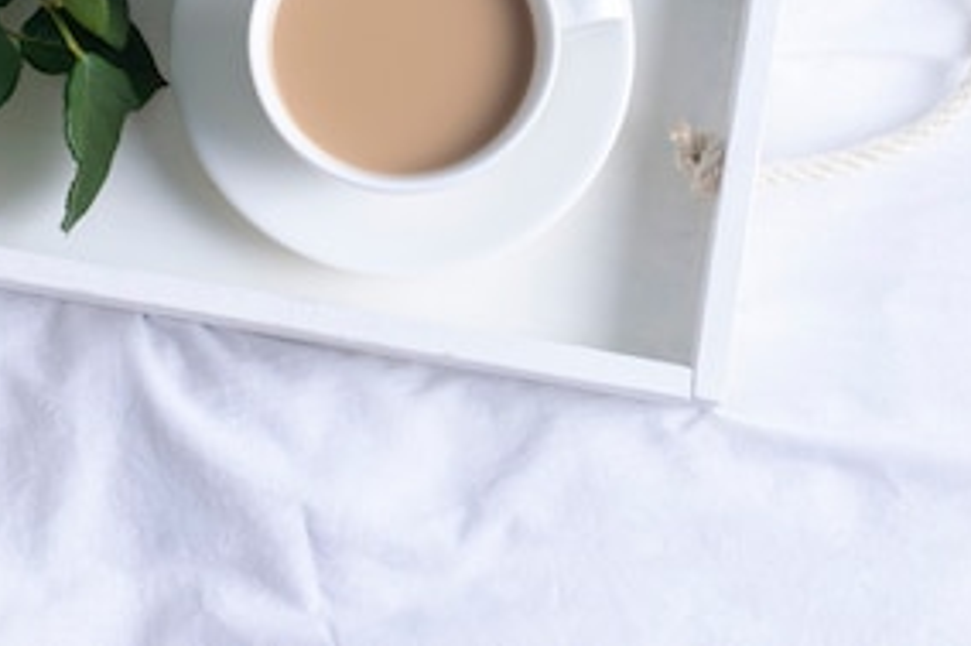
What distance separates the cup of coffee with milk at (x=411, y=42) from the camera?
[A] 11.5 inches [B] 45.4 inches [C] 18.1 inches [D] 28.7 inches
B
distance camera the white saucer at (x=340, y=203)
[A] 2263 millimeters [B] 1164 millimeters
B
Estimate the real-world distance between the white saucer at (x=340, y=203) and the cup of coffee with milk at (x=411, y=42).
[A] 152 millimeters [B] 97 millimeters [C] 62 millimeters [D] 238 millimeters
C
